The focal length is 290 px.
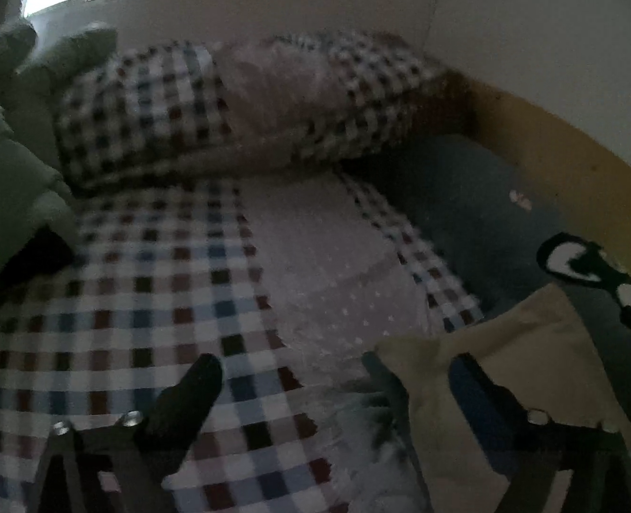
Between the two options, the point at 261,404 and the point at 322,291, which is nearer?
the point at 261,404

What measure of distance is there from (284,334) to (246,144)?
14.40 inches

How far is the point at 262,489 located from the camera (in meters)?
0.185

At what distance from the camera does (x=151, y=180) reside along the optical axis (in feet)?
1.499

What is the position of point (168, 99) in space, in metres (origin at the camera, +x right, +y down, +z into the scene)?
(-0.257, -0.274, 0.406)

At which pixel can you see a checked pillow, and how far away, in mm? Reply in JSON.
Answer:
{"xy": [244, 98], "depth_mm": 466}

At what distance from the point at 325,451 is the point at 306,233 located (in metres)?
0.330

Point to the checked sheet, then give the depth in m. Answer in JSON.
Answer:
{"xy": [149, 302], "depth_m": 0.295}

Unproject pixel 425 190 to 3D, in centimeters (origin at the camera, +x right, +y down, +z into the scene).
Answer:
(24.0, -14.9, 60.2)

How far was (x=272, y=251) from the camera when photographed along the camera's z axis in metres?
0.415

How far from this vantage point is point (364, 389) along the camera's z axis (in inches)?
9.98

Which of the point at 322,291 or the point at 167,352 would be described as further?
the point at 322,291

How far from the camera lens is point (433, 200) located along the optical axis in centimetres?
58.0

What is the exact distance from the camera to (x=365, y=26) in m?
0.811

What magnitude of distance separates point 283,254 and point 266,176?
0.254 meters

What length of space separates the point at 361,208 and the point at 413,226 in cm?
11.6

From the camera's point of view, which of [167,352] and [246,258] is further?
[246,258]

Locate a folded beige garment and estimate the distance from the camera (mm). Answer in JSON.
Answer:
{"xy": [538, 350], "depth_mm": 223}

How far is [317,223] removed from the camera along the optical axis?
0.507 metres

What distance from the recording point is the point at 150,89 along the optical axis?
398mm
